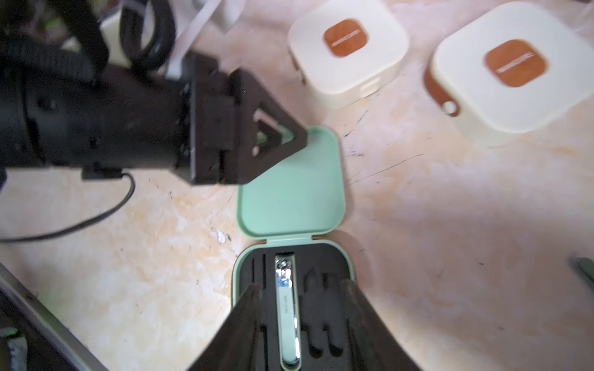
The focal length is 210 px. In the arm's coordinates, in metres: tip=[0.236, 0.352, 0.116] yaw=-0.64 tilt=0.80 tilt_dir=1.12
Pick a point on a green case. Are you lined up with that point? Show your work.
Green case: at (238, 273)
Going straight down, the gripper lands at: (318, 280)
Offset right in the picture ≈ -0.075 m
Offset up in the picture ≈ 0.004 m
Picture right, in the arm's axes = (cos(yaw), sin(yaw)) = (cos(-0.64), sin(-0.64)) = (0.802, -0.597)
Picture up, in the arm's axes = (-sin(yaw), cos(yaw)) = (0.597, 0.802)
Move = offset right × picture right + offset up × picture up = -0.075 × (0.802, -0.597) + 0.004 × (0.597, 0.802) = (-0.058, 0.048) m
Goal = tip + move = (0.236, 0.352) + (-0.058, 0.048) = (0.178, 0.400) m
Distance to move = √((-0.058)² + 0.048²) = 0.075 m
Lined up (within 0.02 m)? 0.075 ≥ 0.02, so no
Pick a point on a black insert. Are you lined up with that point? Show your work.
Black insert: at (321, 257)
Going straight down, the gripper lands at: (318, 280)
Offset right in the picture ≈ 0.003 m
Offset up in the picture ≈ 0.018 m
Picture right, in the arm's axes = (cos(yaw), sin(yaw)) = (cos(-0.64), sin(-0.64)) = (0.802, -0.597)
Picture up, in the arm's axes = (-sin(yaw), cos(yaw)) = (0.597, 0.802)
Move = offset right × picture right + offset up × picture up = 0.003 × (0.802, -0.597) + 0.018 × (0.597, 0.802) = (0.013, 0.013) m
Goal = tip + move = (0.236, 0.352) + (0.013, 0.013) = (0.249, 0.365) m
Distance to move = √(0.013² + 0.013²) = 0.018 m
Lined up (within 0.02 m)? 0.018 < 0.02, so yes
